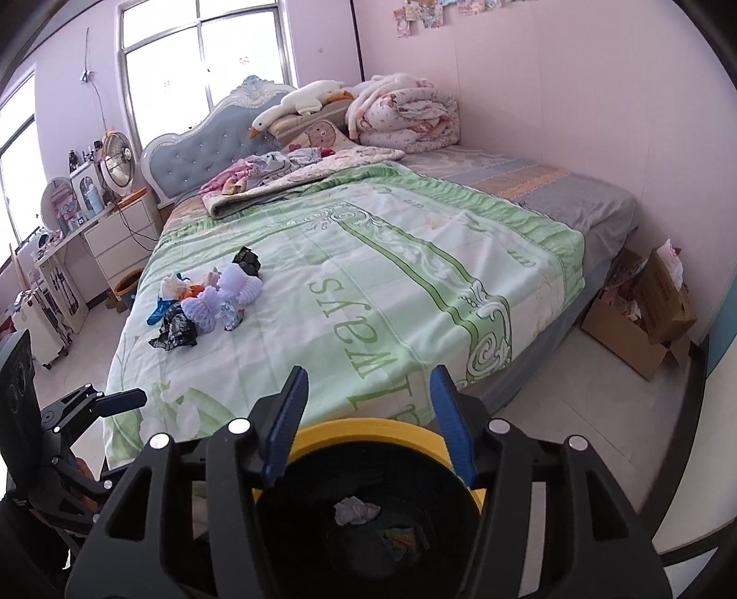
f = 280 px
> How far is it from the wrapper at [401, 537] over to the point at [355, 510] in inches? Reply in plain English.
A straight line from the wrapper at [401, 537] to the point at [355, 510] would be 4 inches long.
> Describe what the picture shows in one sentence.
A robot's black gripper is in front of a yellow-rimmed black bin, with a large bed beyond it that has a green and white cover and a small pile of crumpled items on top.
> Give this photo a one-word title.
Bedroom
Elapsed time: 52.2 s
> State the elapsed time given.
The elapsed time is 52.2 s.
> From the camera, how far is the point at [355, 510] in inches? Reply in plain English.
The point at [355, 510] has a depth from the camera of 14 inches.
